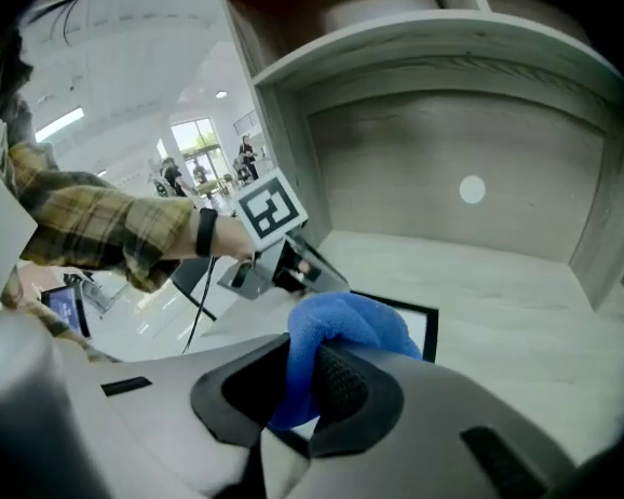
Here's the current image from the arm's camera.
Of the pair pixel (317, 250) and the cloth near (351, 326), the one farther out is pixel (317, 250).
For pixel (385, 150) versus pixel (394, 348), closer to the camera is pixel (394, 348).
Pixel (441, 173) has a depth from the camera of 9.4 inches.
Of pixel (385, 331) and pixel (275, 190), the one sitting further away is pixel (275, 190).
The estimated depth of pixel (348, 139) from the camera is 11.2 inches.
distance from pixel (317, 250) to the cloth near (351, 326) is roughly 11.3 inches
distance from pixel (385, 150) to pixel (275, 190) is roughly 9.4 inches
